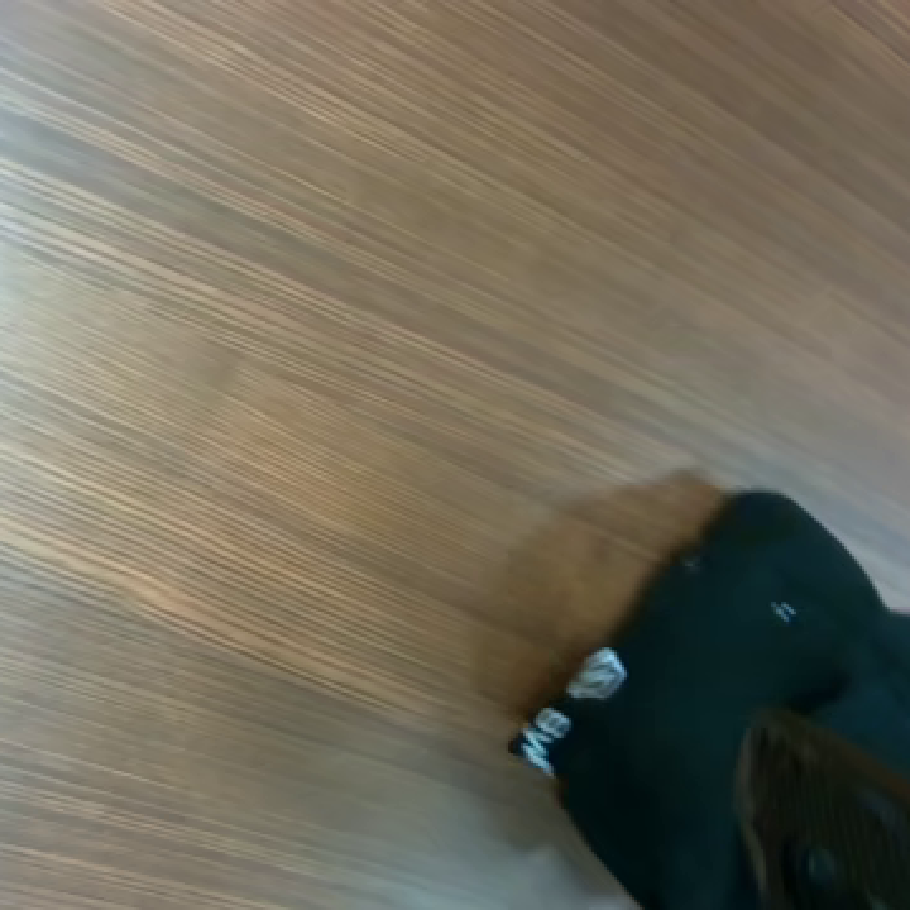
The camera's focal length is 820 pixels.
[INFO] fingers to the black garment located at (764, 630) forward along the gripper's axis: 171 millimetres
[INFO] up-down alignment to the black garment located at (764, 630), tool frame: 117 millimetres down
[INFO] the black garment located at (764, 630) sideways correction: 154 millimetres to the right
